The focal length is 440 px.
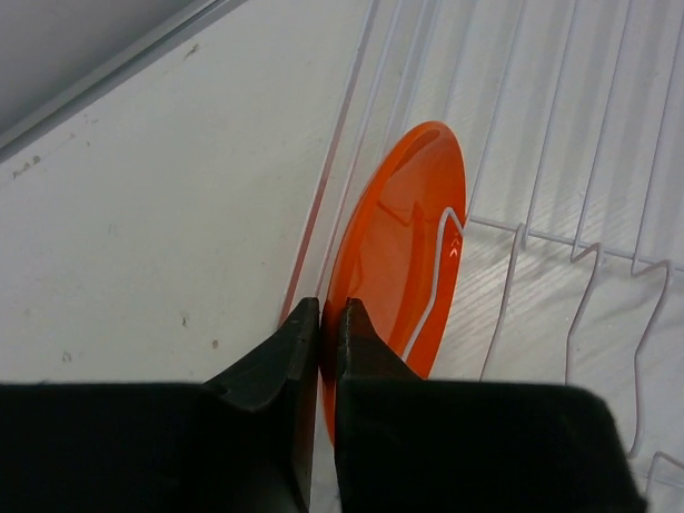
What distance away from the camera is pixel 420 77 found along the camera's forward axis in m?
0.289

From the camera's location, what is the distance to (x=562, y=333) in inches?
9.96

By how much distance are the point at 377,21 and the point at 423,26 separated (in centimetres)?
3.2

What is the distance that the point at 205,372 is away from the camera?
280 millimetres

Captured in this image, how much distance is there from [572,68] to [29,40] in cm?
37.2

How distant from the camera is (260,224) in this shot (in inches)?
11.40

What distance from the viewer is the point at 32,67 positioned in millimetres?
323

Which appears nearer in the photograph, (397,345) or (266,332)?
(397,345)

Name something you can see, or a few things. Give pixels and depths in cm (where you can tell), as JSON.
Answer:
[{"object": "small orange plate", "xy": [414, 239], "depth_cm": 19.6}, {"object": "clear dish rack", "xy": [575, 145]}]

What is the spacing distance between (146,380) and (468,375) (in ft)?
0.679

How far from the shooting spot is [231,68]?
310mm

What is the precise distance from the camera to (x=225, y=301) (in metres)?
0.285

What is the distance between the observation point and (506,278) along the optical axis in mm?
262

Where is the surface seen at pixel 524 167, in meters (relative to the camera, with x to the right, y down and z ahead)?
(0.114, -0.056, 0.271)

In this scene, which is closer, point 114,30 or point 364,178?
point 364,178

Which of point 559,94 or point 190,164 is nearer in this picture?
point 559,94

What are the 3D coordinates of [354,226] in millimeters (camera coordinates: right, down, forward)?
(4, -9, 134)

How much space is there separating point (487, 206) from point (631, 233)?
8.5 centimetres
